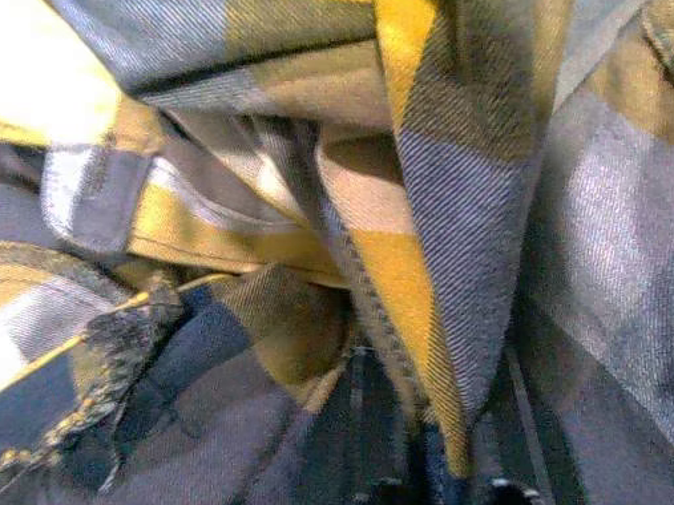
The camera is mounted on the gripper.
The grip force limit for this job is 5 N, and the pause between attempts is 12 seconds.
**Give the depth of the spot at [210, 96] relative to the camera. I need it in cm. Number only.**
7.6

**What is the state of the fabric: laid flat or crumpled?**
Crumpled and bunched up

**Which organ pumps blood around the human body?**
The heart pumps blood around the human body.

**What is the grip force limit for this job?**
The grip force limit for this job is 5 N.

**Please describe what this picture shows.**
The picture shows a close view of crumpled plaid fabric in yellow, grey, dark blue and brownish tones, with visible seams and a frayed edge, gathered near the bottom of the frame.

**Quick one: depth of the shirt at [323, 130], in cm? Number only.**
7.7

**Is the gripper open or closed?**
The gripper appears to be closed, with the fabric gathered to a point at its tips.

